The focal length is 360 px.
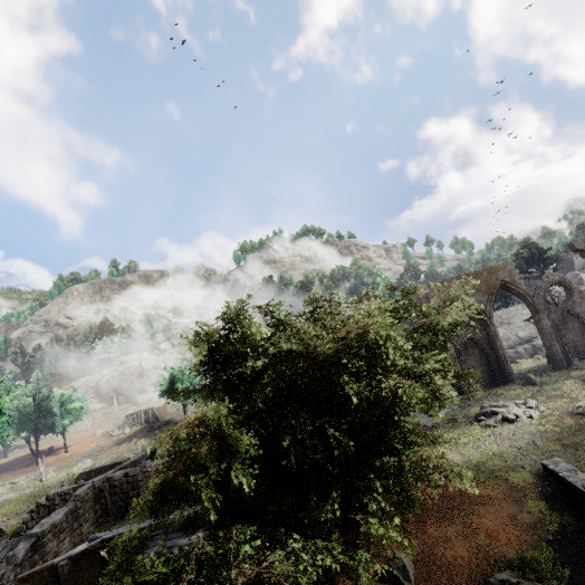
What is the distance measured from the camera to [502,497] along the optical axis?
14509 mm

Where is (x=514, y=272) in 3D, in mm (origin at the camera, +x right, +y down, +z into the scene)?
(18913, -1571, 30326)

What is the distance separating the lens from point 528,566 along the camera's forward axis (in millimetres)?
10752

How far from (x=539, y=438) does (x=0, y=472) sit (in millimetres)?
67535

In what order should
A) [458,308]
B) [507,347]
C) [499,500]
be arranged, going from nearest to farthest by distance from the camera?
[458,308] < [499,500] < [507,347]

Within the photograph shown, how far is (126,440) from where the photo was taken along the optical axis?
172 ft

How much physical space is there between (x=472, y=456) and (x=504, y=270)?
18199 millimetres

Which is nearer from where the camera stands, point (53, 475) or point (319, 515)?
point (319, 515)

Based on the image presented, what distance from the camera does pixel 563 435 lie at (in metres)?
18.0

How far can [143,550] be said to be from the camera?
24.2 ft

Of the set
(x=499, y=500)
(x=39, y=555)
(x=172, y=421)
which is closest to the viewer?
(x=499, y=500)

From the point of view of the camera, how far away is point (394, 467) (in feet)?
25.5

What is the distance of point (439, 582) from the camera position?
1124cm

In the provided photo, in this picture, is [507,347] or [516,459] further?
[507,347]

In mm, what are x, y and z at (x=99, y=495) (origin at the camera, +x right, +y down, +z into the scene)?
(-11249, 11897, 20672)

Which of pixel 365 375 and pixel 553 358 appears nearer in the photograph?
pixel 365 375

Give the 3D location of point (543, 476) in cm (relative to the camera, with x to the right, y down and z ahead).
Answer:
(1092, 805, 1522)

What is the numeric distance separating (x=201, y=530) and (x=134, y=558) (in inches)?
49.3

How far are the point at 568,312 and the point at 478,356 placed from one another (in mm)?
8073

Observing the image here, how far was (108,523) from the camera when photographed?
66.2 ft

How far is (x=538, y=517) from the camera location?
506 inches

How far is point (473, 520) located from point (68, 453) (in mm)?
58562

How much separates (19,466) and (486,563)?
64.7 m
